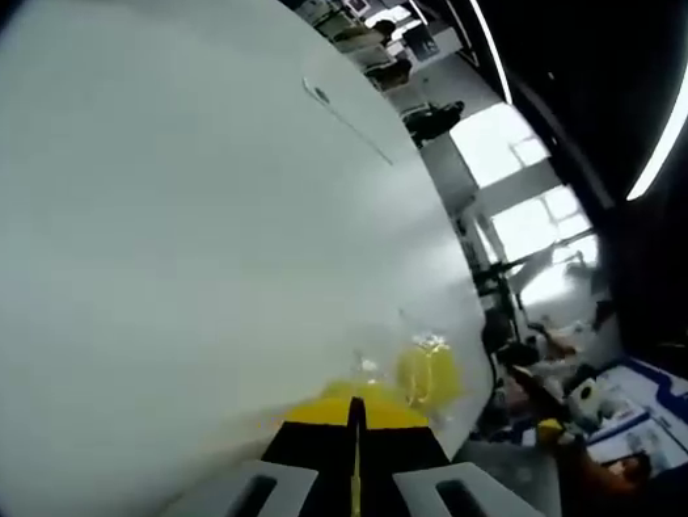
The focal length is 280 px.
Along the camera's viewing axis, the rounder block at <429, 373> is 252 mm out.
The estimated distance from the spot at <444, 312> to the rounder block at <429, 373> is 244 mm.
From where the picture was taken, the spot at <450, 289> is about 565 mm away.
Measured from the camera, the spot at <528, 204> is 3794 mm away.
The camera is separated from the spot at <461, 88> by 4547 mm.
